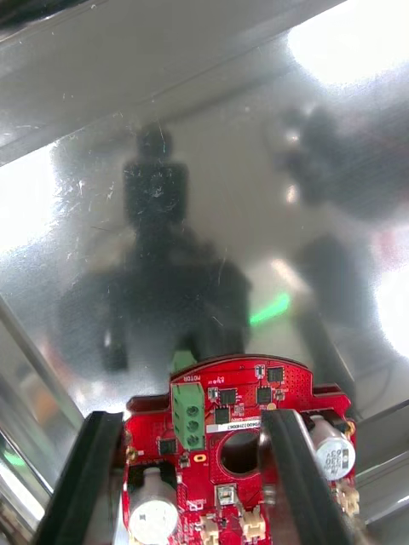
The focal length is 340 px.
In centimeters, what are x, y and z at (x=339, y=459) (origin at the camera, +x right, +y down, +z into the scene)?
(4.8, 6.6, 11.1)

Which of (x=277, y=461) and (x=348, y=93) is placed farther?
(x=348, y=93)

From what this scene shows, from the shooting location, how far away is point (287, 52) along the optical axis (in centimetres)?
10.0

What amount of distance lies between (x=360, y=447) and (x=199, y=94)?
0.497ft

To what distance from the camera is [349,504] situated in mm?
126

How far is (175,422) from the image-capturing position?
0.115m

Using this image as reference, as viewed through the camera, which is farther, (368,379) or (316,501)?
(368,379)

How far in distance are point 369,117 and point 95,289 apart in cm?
10.6

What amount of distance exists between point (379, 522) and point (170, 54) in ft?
0.636

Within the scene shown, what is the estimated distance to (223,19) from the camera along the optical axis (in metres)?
0.096

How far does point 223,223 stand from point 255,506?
0.353 feet

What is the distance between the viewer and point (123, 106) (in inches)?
3.88

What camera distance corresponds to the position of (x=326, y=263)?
0.388ft

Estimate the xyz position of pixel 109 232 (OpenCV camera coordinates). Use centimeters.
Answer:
(-2.8, -1.0, 10.7)

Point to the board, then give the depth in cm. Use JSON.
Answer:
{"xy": [230, 426], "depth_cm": 12.2}

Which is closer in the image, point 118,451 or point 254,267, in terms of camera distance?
point 118,451

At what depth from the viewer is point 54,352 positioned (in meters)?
0.115

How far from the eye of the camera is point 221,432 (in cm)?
12.1
